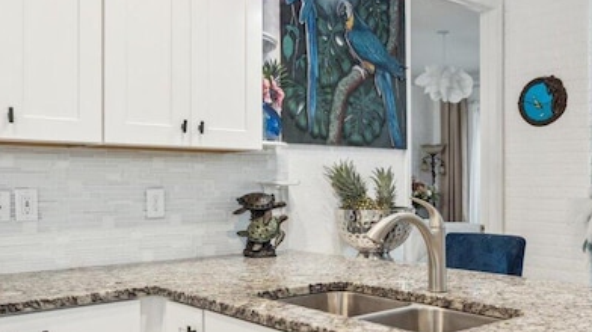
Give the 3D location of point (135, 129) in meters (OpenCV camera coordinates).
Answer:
(-0.58, -0.13, 2.37)

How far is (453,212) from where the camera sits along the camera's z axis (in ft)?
29.6

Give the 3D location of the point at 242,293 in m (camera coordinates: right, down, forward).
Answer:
(-0.16, 0.38, 1.89)

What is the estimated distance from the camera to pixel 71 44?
2.23 meters

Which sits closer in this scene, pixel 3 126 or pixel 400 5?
pixel 3 126

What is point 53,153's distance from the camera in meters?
2.46

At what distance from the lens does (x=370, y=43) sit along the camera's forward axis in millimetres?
3506

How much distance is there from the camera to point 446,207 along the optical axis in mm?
9106

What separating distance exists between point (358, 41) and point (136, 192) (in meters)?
1.49

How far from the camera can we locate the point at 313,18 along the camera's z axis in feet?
10.7

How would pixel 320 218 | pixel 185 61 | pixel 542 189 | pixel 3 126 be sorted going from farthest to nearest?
pixel 542 189 > pixel 320 218 > pixel 185 61 > pixel 3 126

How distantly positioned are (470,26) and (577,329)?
5444 mm

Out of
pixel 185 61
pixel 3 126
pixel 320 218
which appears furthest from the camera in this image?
pixel 320 218

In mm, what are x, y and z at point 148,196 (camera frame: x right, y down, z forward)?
(-608, 131, 2685)

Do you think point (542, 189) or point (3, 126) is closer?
point (3, 126)

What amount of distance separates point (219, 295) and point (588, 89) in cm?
301

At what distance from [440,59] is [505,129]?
12.3ft

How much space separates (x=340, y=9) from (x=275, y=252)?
1.37 metres

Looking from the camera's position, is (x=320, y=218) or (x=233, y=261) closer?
(x=233, y=261)

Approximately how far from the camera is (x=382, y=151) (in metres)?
3.55

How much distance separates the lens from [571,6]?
399cm

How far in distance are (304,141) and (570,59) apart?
1.99 m

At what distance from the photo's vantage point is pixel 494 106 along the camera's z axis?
4367mm
